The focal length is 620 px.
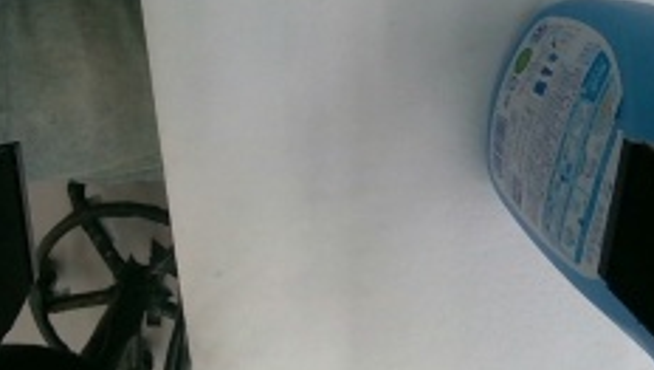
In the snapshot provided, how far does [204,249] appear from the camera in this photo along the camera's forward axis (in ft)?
0.962

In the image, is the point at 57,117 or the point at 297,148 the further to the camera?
the point at 57,117

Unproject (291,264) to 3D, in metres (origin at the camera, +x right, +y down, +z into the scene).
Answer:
(-0.018, 0.037, 0.297)

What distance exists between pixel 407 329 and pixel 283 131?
11.4 centimetres

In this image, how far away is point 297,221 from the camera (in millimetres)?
289

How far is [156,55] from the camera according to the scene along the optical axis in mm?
262

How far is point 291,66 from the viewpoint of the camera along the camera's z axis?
0.265 m

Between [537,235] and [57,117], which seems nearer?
[537,235]

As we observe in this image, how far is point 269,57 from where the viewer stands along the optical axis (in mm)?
264

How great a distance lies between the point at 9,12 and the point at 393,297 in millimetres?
250

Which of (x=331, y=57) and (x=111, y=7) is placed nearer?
(x=331, y=57)

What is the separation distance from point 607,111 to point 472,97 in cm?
9.4

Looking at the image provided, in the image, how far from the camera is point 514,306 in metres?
0.306

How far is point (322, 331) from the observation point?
309 mm

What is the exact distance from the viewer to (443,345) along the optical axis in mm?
312

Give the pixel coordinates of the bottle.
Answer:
(644, 128)

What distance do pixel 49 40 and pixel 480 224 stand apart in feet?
0.797

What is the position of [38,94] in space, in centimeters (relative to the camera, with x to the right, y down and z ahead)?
(-16.1, -5.0, 32.1)
